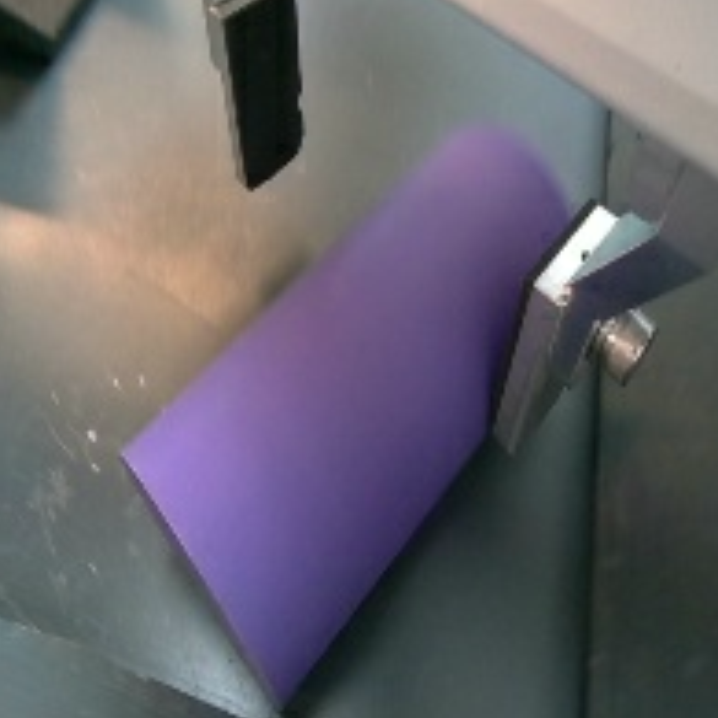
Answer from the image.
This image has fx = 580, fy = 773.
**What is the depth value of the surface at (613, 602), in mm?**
About 127 mm

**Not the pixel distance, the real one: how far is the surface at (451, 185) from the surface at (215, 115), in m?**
About 0.114 m

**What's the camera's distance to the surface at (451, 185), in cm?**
About 12.9 cm

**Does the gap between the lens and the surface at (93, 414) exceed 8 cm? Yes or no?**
Yes

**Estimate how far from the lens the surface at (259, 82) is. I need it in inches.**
About 6.0 in

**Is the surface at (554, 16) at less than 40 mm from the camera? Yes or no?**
No

